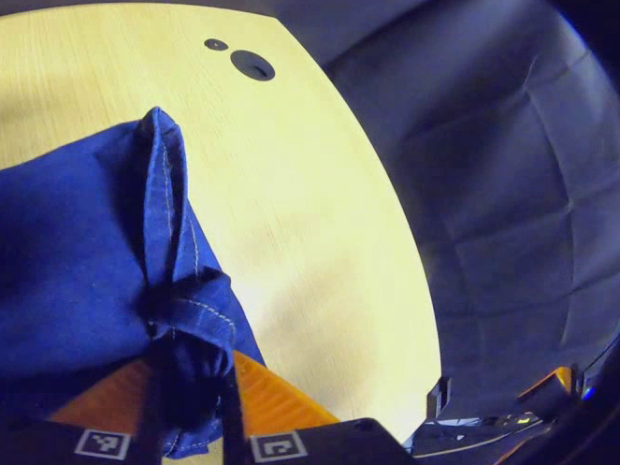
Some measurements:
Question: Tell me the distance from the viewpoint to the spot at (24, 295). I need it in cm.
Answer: 9.6

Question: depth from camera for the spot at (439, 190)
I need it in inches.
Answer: 24.9

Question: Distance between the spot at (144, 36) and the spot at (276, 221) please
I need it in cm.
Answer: 27.4

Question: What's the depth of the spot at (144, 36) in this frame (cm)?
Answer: 22.7

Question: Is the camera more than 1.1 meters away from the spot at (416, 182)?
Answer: no

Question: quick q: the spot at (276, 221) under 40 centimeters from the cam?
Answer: yes

